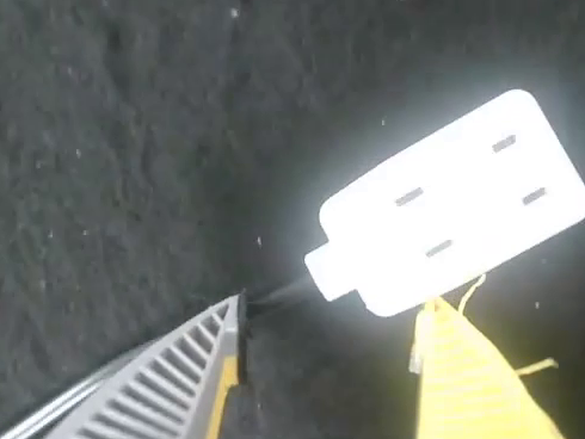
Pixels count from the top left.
estimated depth of the white outlet socket block at column 454, row 203: 122 mm
more distant of pixel column 122, row 205 / pixel column 492, row 358: pixel column 122, row 205
lens-to-pixel column 512, row 127 distance: 121 mm
camera range to pixel column 432, row 356: 104 mm
pixel column 250, row 310 vs pixel column 451, row 340 farther: pixel column 250, row 310
